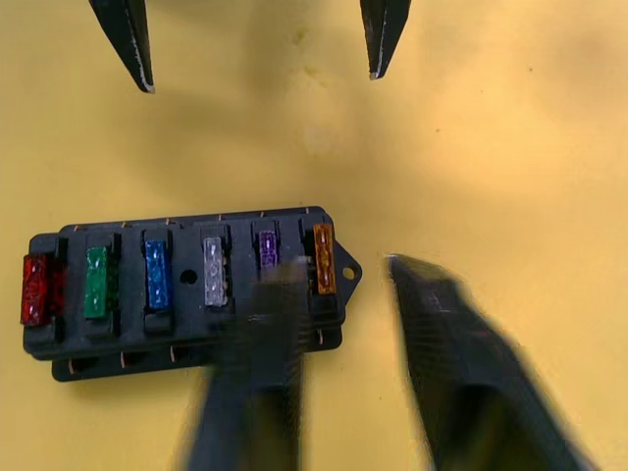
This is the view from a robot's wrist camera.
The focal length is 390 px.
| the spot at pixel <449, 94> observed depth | 17.2 cm |
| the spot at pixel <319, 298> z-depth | 11.8 cm |
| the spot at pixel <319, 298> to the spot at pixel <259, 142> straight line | 7.4 cm |
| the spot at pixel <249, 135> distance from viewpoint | 15.8 cm |
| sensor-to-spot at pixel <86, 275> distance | 11.0 cm |
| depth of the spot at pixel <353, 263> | 13.4 cm |
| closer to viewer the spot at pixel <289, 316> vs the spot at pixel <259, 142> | the spot at pixel <289, 316> |
